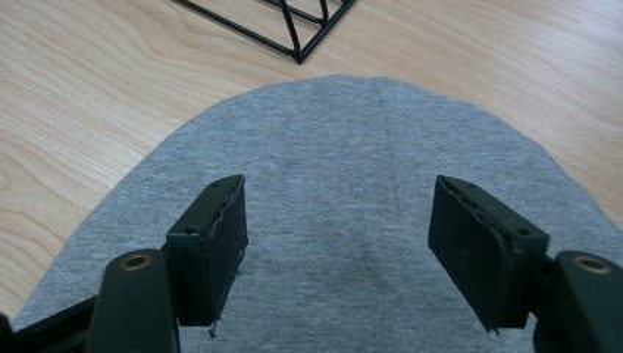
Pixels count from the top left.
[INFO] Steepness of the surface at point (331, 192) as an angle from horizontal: 1 deg
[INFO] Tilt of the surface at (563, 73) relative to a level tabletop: 0 deg
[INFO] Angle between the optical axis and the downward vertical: 28 deg
